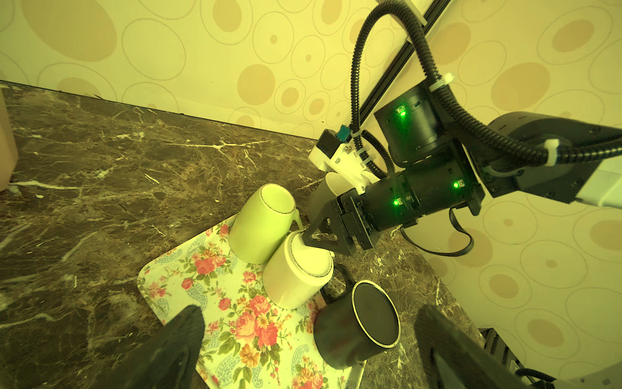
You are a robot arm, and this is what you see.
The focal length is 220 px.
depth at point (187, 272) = 290 mm
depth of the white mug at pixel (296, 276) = 281 mm
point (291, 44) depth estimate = 548 mm
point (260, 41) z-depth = 511 mm
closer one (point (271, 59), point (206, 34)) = Point (206, 34)
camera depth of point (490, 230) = 586 mm
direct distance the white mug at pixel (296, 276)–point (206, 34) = 484 mm
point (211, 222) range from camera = 359 mm
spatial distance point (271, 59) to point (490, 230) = 715 mm
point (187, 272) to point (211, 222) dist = 87 mm
